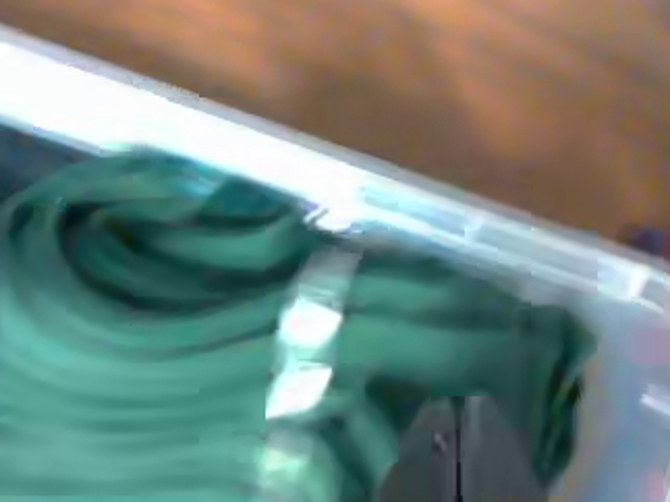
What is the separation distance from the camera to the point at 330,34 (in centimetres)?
29.2

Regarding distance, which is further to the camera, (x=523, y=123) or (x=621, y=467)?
(x=523, y=123)

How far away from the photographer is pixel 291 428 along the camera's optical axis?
0.618 ft

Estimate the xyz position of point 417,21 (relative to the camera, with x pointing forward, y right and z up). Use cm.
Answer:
(29.0, 3.7, 10.1)

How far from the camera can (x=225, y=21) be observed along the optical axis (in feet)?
0.96

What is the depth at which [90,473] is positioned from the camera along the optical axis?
0.19m

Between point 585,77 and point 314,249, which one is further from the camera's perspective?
point 585,77

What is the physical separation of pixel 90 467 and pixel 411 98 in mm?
184

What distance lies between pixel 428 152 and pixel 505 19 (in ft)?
0.23

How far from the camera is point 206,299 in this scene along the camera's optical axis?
0.19 meters

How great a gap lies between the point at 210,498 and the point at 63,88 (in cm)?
11.3

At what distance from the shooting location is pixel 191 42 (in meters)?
0.29

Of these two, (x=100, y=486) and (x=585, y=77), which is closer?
(x=100, y=486)

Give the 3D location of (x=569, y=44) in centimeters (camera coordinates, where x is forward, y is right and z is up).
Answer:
(28.6, 10.6, 9.3)

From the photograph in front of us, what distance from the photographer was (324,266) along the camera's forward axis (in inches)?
7.31

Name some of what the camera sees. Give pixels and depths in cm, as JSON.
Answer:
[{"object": "green garment", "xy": [113, 351], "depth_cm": 18.6}]

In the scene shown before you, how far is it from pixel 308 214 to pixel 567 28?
0.571 feet

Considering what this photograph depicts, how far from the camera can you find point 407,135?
0.29 m
